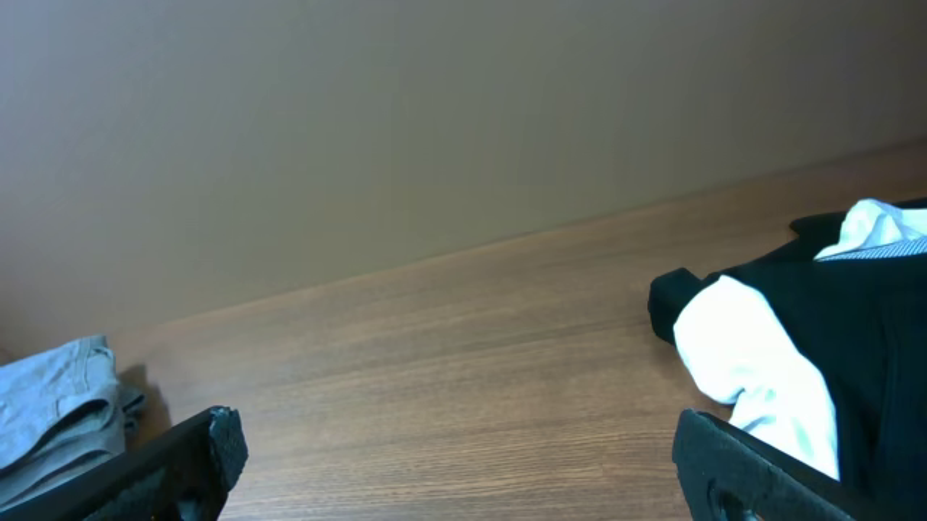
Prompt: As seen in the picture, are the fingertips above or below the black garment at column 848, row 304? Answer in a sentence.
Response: In the picture, the fingertips are below the black garment at column 848, row 304.

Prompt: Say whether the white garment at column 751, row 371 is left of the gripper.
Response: No

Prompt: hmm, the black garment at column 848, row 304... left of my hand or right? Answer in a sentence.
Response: Pretty sure it's right.

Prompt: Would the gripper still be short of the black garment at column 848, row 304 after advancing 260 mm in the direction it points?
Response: No

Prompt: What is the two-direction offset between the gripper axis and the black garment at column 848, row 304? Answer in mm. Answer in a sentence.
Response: Go 266 mm right and 91 mm down.

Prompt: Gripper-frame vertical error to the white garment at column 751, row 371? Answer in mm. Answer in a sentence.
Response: Move 109 mm down.

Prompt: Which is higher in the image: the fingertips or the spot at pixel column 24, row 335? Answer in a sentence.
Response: In the image, the spot at pixel column 24, row 335 appears higher than the fingertips.

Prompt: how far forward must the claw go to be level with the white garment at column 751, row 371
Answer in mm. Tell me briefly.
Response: Close to 159 mm.

